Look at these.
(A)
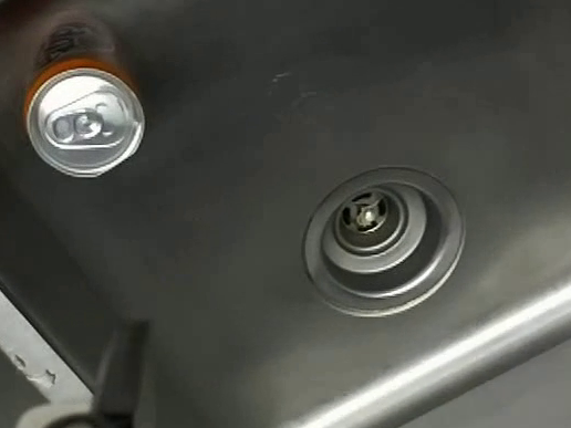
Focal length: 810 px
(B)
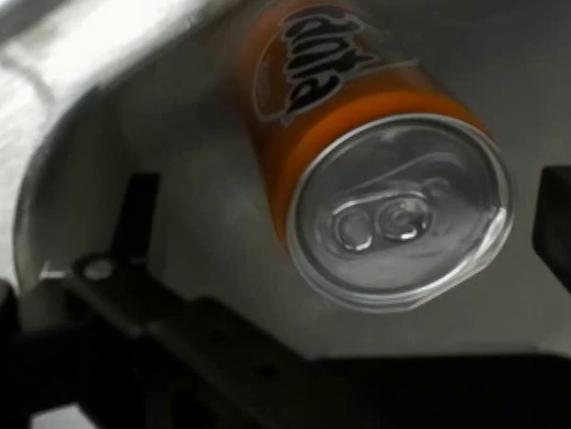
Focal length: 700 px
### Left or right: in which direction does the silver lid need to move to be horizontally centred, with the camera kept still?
left

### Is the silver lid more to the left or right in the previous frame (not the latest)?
left

